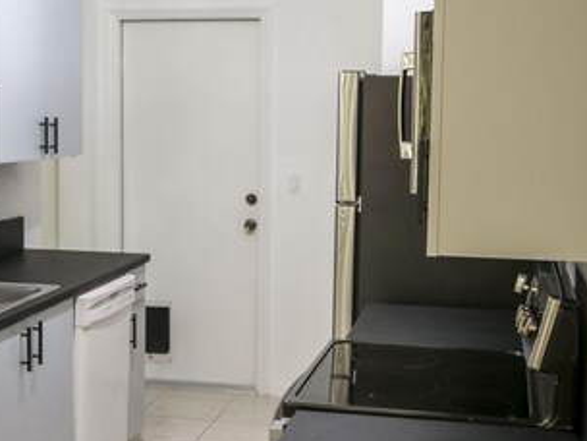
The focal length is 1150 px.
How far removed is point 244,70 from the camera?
5.89 metres

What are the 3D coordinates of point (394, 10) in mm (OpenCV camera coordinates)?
(406, -844, 4650)

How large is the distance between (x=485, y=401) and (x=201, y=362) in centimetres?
344

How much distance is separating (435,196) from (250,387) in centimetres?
419

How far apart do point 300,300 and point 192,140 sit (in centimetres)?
100

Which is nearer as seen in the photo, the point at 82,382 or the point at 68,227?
the point at 82,382

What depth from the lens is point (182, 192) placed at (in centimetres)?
601

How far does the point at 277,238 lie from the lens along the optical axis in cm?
587

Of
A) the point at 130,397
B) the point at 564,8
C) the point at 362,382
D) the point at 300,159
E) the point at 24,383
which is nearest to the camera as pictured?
the point at 564,8

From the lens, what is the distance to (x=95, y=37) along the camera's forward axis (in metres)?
5.93

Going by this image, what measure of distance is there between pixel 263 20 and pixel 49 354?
246 centimetres

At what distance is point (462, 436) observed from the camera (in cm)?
250

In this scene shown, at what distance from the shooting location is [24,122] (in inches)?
169

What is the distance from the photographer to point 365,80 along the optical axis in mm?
4253

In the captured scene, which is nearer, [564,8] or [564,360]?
[564,8]

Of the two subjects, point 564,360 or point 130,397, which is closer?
point 564,360

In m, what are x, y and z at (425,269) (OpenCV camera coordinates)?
(0.47, 0.18, 4.19)

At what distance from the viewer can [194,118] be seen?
5.97 metres

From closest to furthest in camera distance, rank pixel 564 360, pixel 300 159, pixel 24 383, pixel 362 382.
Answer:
pixel 564 360, pixel 362 382, pixel 24 383, pixel 300 159

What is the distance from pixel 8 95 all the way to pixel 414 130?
2214mm

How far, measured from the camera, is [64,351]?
13.4ft

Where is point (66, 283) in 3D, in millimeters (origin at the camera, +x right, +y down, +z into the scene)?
(-841, 233, 4209)

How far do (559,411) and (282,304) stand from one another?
341 centimetres
